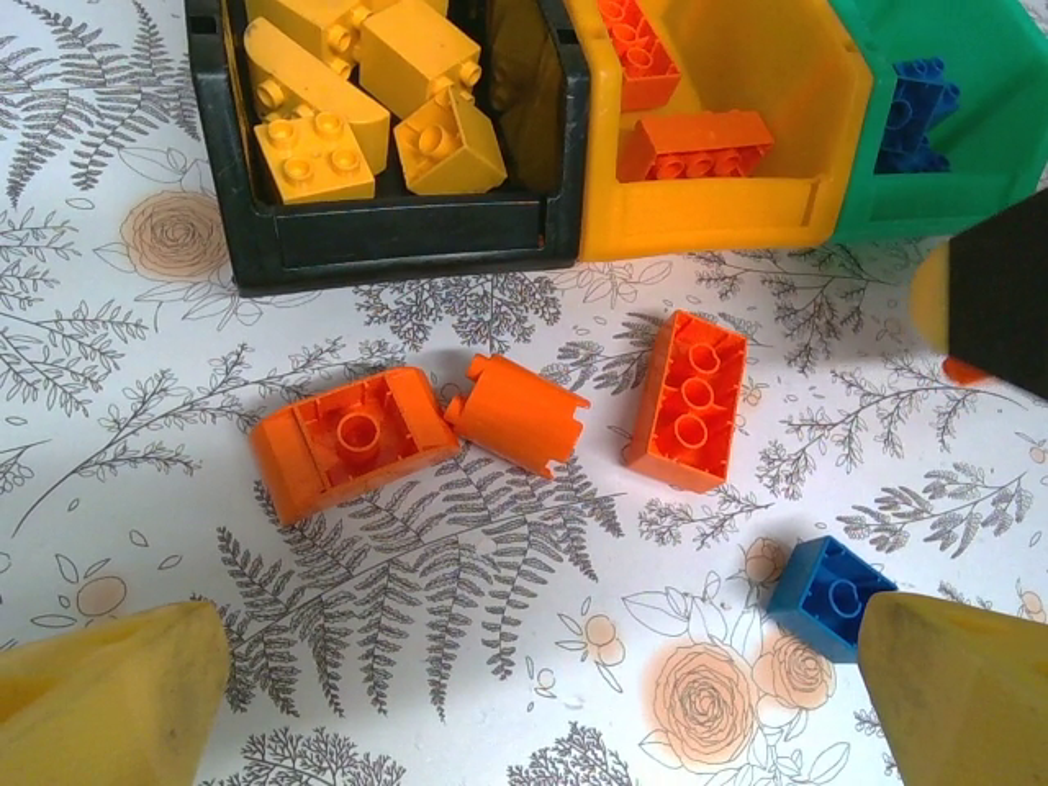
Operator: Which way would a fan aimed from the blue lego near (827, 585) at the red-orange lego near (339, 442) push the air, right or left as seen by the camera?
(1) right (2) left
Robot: (2) left
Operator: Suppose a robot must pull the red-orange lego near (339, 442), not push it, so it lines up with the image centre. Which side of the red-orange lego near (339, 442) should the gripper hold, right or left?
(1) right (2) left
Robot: (1) right
